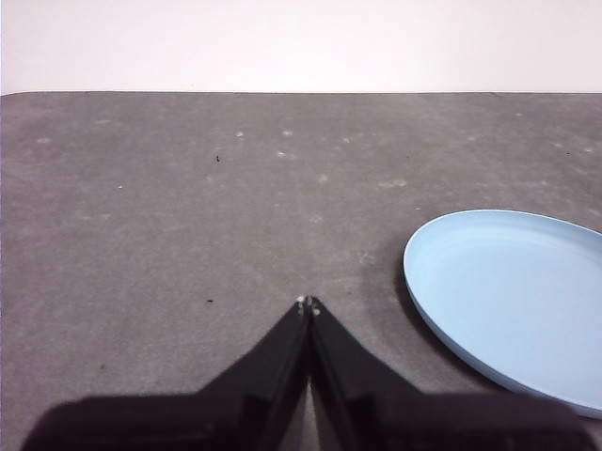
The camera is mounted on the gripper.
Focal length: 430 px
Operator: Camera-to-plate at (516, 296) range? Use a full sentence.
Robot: The distance from the camera to the plate at (516, 296) is 31.6 cm.
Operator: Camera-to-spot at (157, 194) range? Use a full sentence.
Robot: In camera coordinates, the spot at (157, 194) has a depth of 42.0 cm.
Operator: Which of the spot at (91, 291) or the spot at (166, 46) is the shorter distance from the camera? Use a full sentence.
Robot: In the depth comparison of the spot at (91, 291) and the spot at (166, 46), the closer one is the spot at (91, 291).
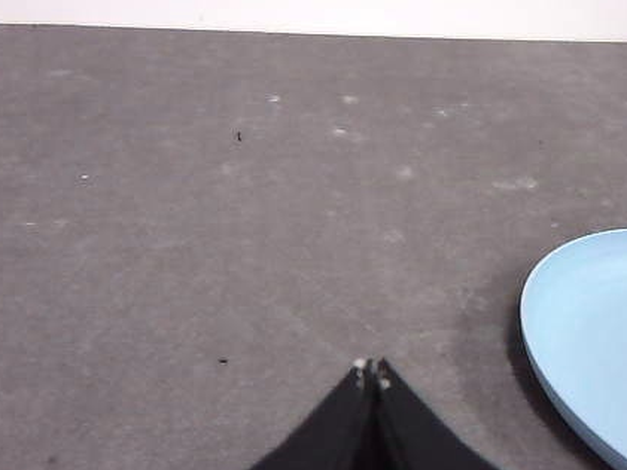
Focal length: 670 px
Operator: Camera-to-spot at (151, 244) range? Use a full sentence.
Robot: The distance from the camera to the spot at (151, 244) is 37.9 cm.
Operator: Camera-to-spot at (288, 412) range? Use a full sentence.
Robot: In camera coordinates, the spot at (288, 412) has a depth of 27.7 cm.
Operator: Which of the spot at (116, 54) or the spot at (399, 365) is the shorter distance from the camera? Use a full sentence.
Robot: In the depth comparison of the spot at (116, 54) and the spot at (399, 365), the closer one is the spot at (399, 365).
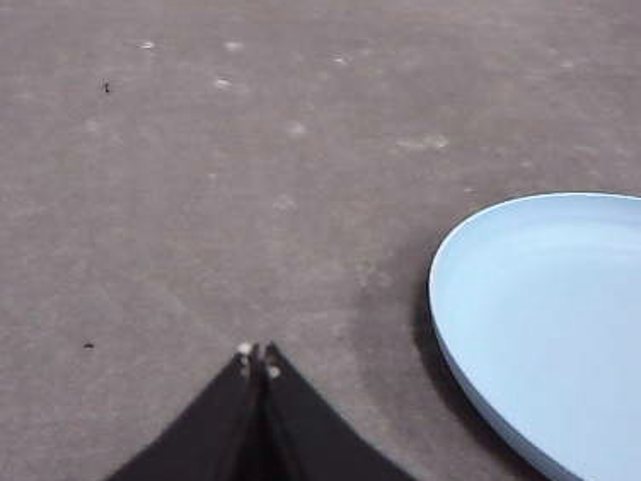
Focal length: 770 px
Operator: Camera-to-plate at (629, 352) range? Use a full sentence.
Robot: The distance from the camera to the plate at (629, 352) is 32.7 cm.
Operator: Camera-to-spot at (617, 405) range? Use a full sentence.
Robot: In camera coordinates, the spot at (617, 405) has a depth of 30.1 cm.
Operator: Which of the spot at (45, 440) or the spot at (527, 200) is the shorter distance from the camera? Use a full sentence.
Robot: In the depth comparison of the spot at (45, 440) and the spot at (527, 200), the closer one is the spot at (45, 440).
